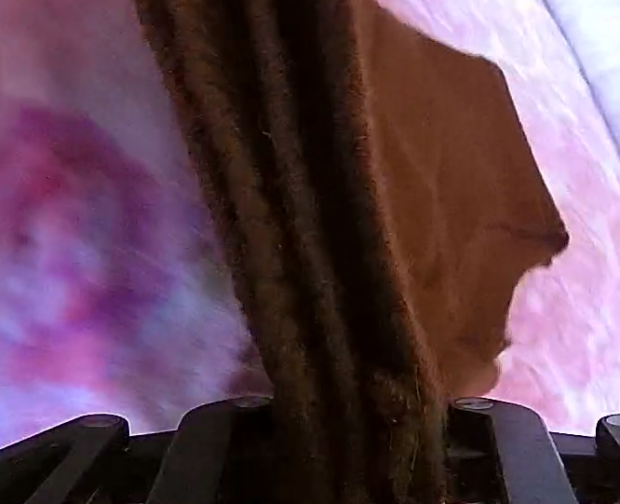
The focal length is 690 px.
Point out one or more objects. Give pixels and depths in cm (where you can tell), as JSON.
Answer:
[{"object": "brown knitted garment", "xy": [262, 84]}, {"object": "bed", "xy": [10, 140], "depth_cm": 22.2}]

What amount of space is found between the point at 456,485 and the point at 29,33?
225mm

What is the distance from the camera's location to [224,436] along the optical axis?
87 mm

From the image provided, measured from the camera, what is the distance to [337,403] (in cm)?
8.9

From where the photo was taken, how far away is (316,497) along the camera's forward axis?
88 mm

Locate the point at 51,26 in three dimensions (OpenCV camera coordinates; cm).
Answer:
(-10.2, -8.6, 24.7)

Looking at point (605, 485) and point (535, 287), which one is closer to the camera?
point (605, 485)

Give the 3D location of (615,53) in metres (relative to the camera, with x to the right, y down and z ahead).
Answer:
(0.392, -0.253, 0.802)

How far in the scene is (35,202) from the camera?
22.2 centimetres

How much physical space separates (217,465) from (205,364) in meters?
0.173

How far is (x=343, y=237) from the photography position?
8.2cm

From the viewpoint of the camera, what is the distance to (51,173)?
0.231m

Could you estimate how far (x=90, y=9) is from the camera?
0.864 ft

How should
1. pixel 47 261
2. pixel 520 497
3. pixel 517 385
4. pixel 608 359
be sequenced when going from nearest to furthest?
pixel 520 497 → pixel 47 261 → pixel 517 385 → pixel 608 359

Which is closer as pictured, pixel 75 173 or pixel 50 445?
pixel 50 445

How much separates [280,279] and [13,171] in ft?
0.559

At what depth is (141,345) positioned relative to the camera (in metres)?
0.234

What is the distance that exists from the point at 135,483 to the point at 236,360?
176mm
